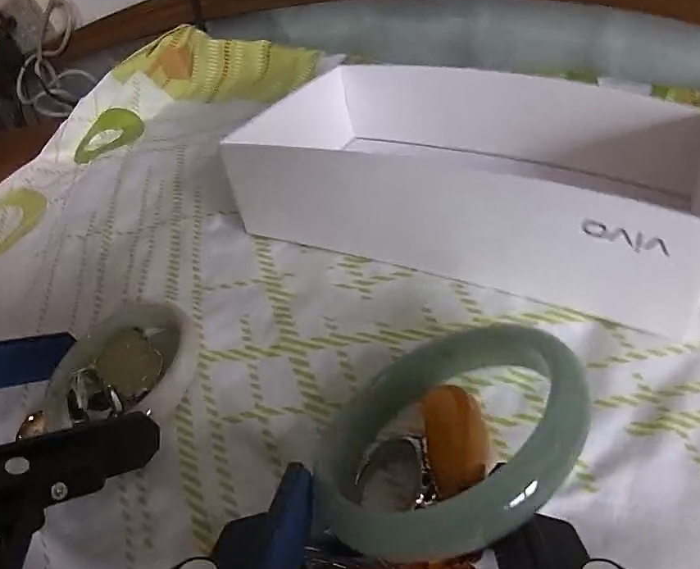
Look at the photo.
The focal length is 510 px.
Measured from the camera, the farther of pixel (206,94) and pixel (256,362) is pixel (206,94).
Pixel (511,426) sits 13.1 centimetres from the camera.
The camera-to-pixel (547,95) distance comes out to 20.3 centimetres.
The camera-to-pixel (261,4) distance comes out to 36.3 centimetres.
